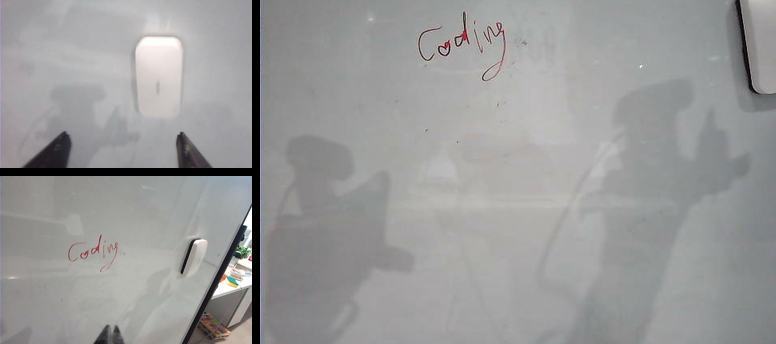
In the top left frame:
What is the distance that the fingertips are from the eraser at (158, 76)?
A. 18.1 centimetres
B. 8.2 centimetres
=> A.
